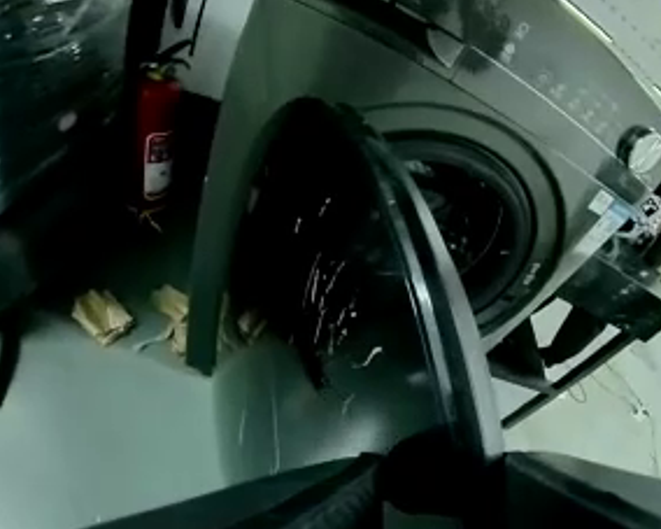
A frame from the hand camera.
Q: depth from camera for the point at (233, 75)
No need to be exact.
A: 35 centimeters
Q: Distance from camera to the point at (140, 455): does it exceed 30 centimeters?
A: yep
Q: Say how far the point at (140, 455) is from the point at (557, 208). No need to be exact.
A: 84 centimeters
